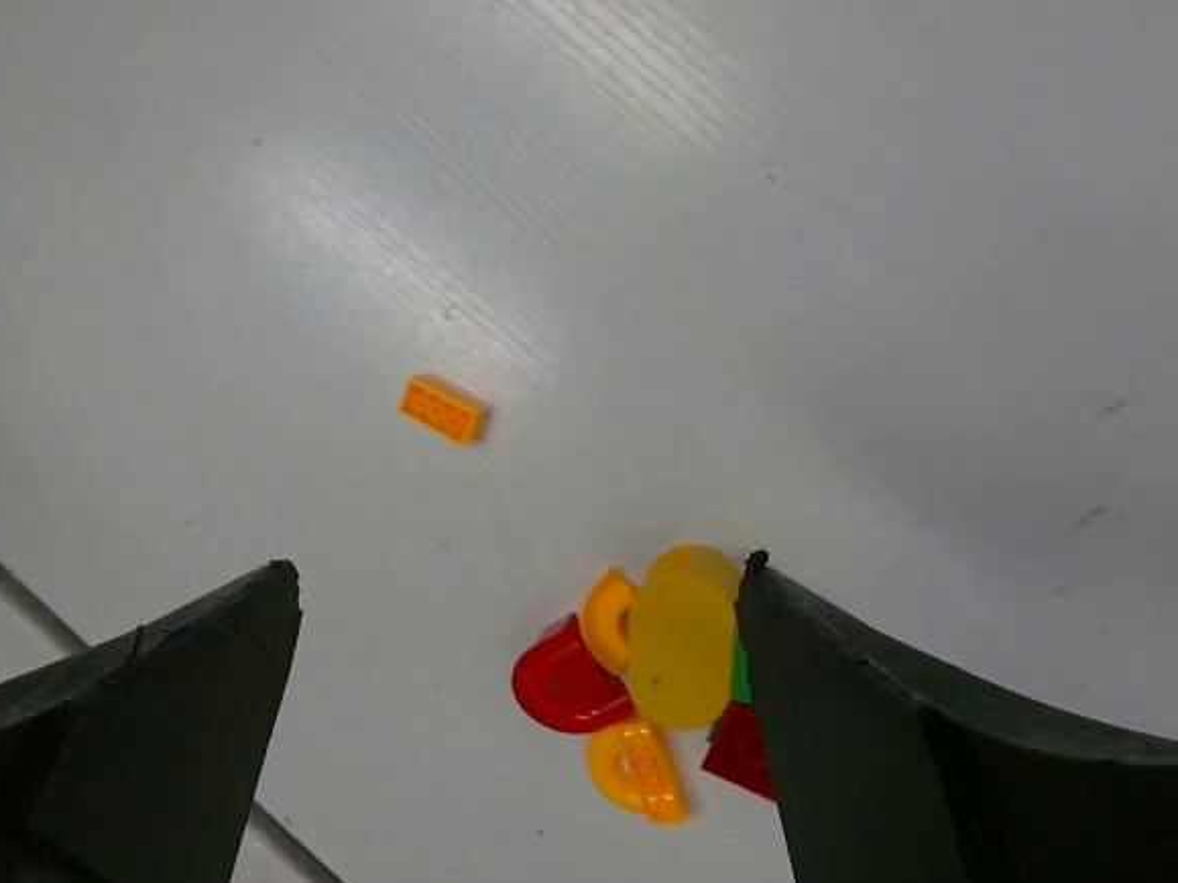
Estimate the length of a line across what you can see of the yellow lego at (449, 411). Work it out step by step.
Real size ~ 3.4 cm
Opposite edges: (407, 389), (479, 427)
Size in the image = sqrt((479 - 407)**2 + (427 - 389)**2) = 81 px
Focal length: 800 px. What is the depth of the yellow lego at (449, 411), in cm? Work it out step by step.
Distance from the camera = focal length * real size / size in the image = 800 * 3.4 / 81 = 33.6 cm
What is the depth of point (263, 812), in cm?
42.7
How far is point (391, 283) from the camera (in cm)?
32.4
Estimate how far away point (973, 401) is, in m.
0.270
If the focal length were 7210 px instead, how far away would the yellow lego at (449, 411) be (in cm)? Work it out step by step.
Distance from the camera = focal length * real size / size in the image = 7210 * 3.4 / 81 = 302.6 cm
